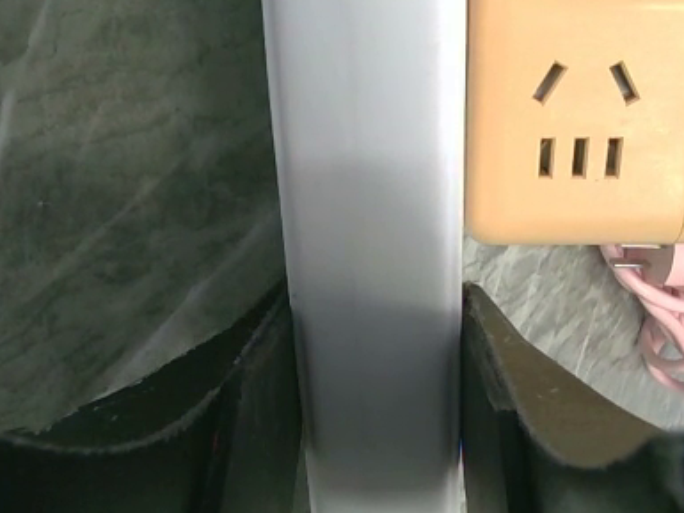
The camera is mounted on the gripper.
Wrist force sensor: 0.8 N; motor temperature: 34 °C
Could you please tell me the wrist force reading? 0.8 N
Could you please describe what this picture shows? A long, smooth, whitish object sits between dark gripper jaws over a grey-green marbled surface, with a light orange socket block and a pink cord on the right.
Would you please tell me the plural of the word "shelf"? The plural of "shelf" is "shelves".
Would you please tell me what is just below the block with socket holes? A pink cord
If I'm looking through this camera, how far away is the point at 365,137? 0.106m
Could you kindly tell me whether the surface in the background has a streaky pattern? Yes, the surface has a streaky pattern.
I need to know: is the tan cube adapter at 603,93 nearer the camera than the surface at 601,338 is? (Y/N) Y
